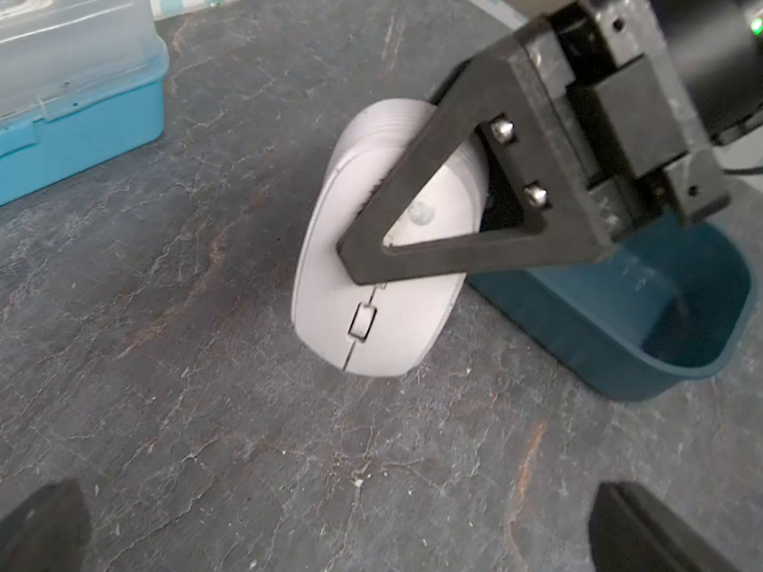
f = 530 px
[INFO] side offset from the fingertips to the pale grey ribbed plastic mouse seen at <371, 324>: right 1.6 centimeters
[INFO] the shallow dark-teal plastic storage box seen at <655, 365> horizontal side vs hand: right
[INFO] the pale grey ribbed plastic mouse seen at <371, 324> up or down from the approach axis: down
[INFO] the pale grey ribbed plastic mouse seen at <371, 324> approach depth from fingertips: 9.4 centimeters
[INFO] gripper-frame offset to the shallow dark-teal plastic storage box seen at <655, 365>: right 19.7 centimeters, then down 13.2 centimeters, then forward 18.6 centimeters
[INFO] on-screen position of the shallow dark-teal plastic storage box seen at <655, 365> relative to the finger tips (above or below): above
